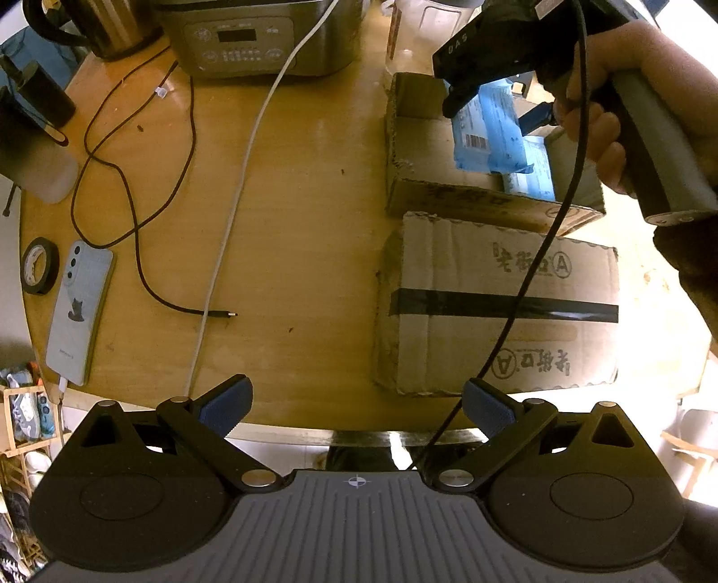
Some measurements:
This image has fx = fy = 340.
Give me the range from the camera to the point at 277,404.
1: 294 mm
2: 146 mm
1: 294 mm

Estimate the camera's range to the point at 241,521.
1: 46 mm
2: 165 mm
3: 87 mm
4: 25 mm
1: 46 mm

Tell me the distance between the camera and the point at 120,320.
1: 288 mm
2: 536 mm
1: 288 mm

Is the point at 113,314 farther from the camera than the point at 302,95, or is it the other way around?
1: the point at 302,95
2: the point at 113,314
1: the point at 302,95

